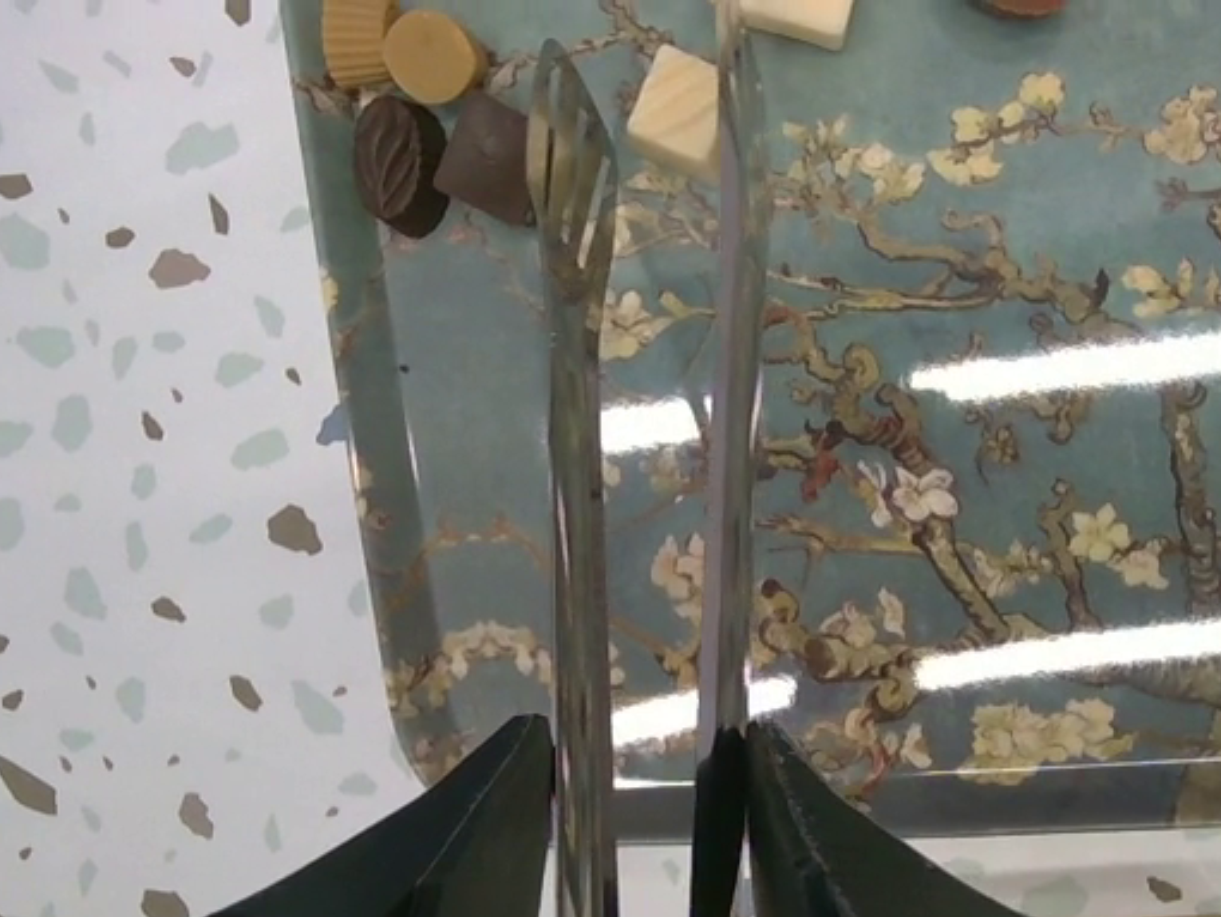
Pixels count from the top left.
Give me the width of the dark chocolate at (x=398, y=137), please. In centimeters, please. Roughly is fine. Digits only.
2
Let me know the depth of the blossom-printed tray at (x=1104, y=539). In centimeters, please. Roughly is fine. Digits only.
24
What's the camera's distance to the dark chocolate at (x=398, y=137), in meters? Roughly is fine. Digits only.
0.25
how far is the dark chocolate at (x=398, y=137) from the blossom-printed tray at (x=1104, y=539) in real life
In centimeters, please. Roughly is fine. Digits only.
22
